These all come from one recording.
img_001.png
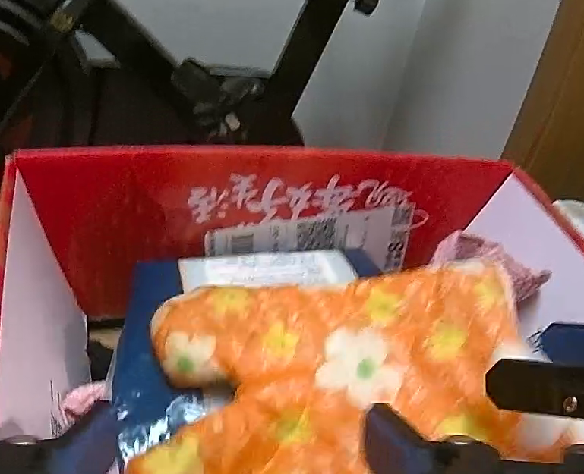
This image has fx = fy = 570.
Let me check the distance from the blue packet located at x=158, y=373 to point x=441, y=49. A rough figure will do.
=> ~41 inches
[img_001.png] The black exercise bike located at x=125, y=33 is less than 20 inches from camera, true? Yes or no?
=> no
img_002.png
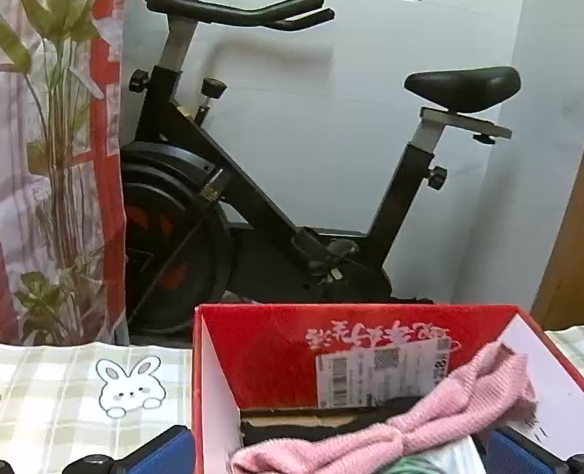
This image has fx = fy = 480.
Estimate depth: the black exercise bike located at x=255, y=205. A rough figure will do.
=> ~43 inches
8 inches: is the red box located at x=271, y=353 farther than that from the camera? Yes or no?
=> yes
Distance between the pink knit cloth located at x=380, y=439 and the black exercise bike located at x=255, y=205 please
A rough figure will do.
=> ~32 inches
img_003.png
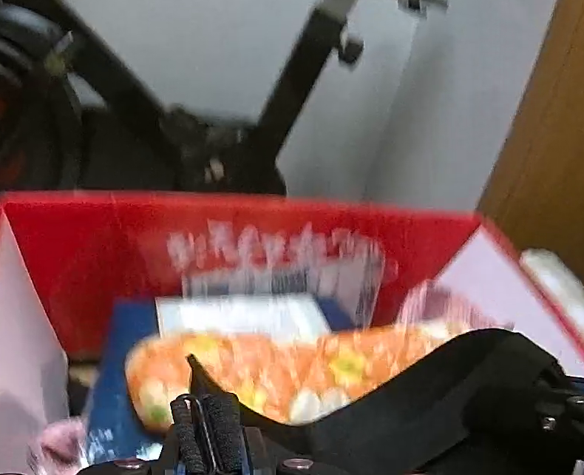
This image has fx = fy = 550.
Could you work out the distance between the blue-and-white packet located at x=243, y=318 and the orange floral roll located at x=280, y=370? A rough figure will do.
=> ~2 inches
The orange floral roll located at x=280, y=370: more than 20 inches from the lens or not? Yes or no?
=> no
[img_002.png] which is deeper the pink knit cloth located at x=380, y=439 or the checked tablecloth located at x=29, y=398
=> the checked tablecloth
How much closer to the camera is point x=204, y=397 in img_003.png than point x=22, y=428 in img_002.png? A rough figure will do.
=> 10 inches
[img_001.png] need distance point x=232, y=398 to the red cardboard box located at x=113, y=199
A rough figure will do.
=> ~5 inches
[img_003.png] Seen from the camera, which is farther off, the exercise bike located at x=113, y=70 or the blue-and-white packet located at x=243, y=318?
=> the exercise bike
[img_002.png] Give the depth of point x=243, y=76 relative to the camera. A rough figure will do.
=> ~49 inches
